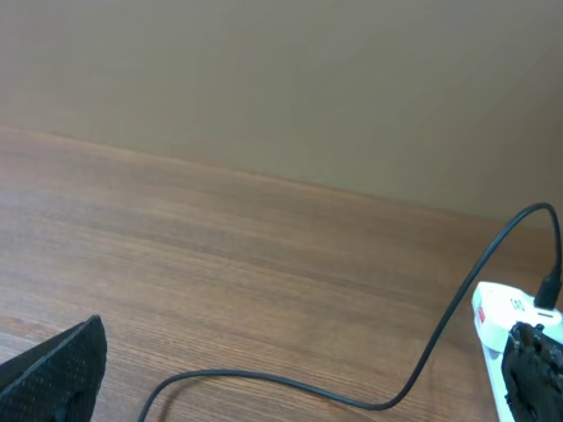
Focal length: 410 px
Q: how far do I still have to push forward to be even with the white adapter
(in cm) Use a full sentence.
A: The fingertips would draw even with the white adapter after a forward move of 19.9 centimetres.
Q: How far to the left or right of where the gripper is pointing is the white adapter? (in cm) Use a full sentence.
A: The side-to-side move that centers the gripper on the white adapter is 15.9 centimetres right.
